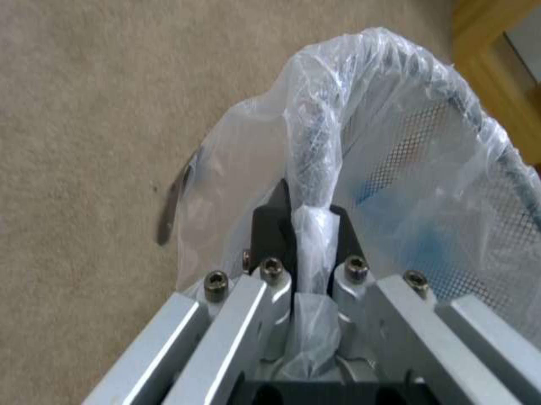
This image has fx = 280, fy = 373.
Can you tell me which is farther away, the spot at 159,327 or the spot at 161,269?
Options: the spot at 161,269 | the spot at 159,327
the spot at 161,269
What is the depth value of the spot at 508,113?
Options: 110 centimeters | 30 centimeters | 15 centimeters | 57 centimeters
110 centimeters
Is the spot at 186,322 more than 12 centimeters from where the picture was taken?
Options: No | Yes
No
